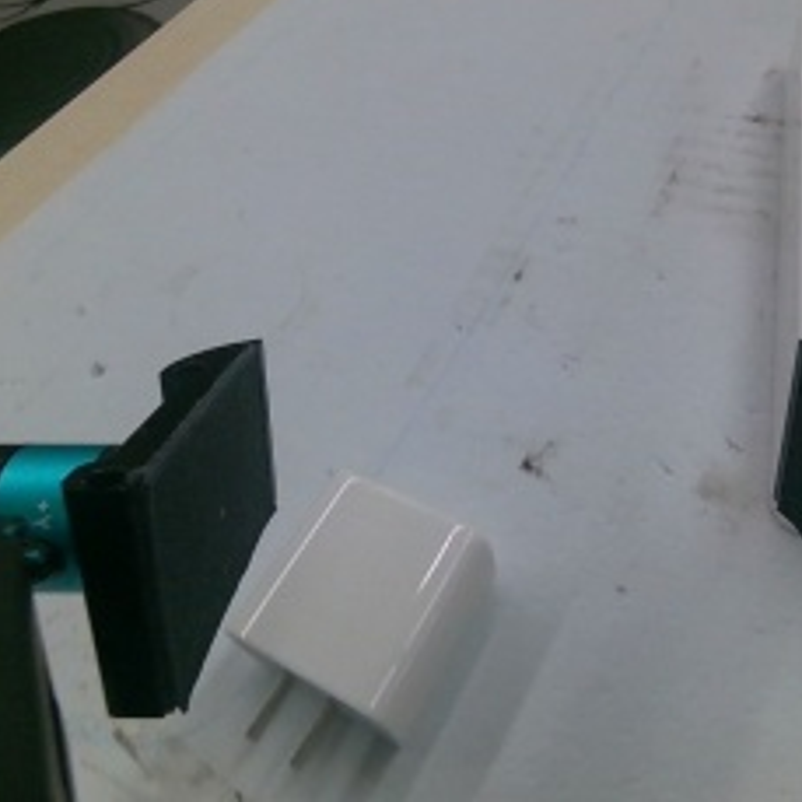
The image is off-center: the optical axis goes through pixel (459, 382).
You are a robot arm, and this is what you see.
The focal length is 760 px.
Identify the white plug adapter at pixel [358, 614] and give its position relative to the camera as x, y, z in cm, using the axes x right, y down, z forward.
Answer:
(-2.3, 5.3, 17.4)
